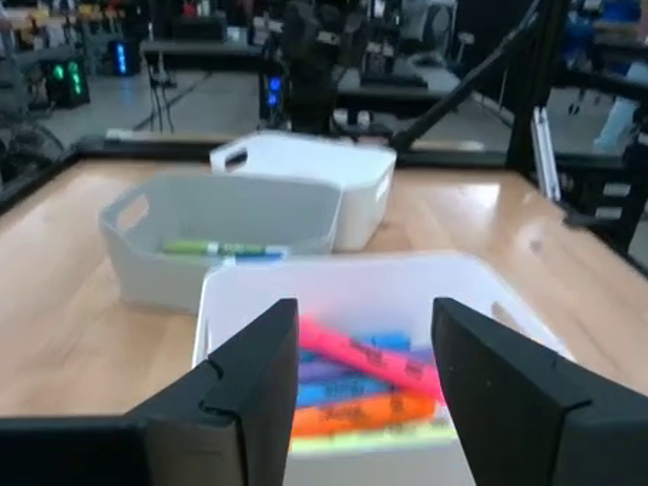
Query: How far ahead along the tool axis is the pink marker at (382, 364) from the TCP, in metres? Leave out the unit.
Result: 0.154
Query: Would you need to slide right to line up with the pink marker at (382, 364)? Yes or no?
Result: yes
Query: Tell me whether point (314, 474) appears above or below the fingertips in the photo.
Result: below
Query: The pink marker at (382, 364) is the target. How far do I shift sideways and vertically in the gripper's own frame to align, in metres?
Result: right: 0.030 / down: 0.125
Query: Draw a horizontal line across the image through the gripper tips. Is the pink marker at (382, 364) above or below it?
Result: below
